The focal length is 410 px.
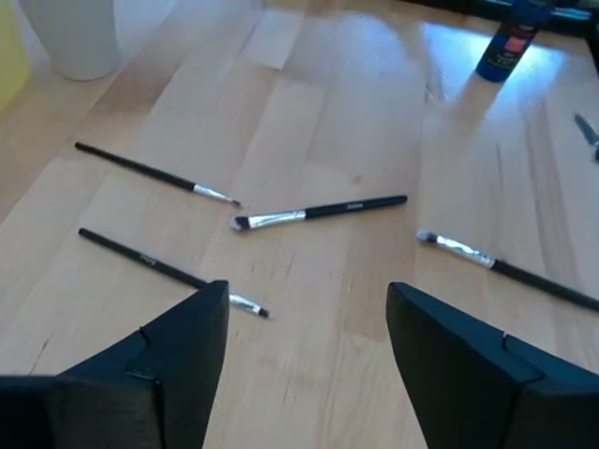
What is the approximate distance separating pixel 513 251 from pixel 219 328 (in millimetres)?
278

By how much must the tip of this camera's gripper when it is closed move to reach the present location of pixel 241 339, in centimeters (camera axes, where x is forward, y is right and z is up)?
(13.0, -3.7, -4.9)

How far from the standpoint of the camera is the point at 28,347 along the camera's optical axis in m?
0.219

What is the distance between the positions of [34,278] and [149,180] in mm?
103

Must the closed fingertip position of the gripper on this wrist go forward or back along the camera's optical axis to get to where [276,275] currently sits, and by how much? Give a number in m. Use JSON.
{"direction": "forward", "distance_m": 0.158}

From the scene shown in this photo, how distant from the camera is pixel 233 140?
0.333 m

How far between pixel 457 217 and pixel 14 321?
1.017 feet

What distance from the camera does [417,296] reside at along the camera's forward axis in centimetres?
9.7

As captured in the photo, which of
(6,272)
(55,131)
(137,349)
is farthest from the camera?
(55,131)

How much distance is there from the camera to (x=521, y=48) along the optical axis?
1.306 feet

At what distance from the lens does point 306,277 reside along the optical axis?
0.887ft

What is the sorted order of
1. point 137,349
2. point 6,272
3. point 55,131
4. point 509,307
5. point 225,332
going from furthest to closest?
point 55,131 > point 509,307 > point 6,272 > point 225,332 > point 137,349

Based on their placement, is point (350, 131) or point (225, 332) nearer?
point (225, 332)

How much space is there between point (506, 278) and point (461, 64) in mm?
258

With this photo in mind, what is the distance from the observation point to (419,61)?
433 millimetres

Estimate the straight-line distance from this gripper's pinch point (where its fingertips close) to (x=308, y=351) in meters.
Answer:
0.144

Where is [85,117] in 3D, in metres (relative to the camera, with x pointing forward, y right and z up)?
(0.325, -0.179, 0.090)

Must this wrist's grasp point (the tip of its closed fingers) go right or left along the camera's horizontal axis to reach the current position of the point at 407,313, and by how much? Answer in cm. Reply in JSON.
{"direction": "right", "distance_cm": 2.3}

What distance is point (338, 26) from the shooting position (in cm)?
45.3

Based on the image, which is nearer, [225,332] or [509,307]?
[225,332]

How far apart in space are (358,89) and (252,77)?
0.102 metres

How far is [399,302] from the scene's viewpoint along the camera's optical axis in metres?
0.098

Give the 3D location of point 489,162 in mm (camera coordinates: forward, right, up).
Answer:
(358, 162, 53)

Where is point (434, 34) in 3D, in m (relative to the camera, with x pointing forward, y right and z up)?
(0.470, 0.153, 0.216)

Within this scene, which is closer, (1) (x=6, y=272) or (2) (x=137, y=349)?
(2) (x=137, y=349)

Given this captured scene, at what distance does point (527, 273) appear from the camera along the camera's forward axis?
291 mm

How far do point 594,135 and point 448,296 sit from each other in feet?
0.834
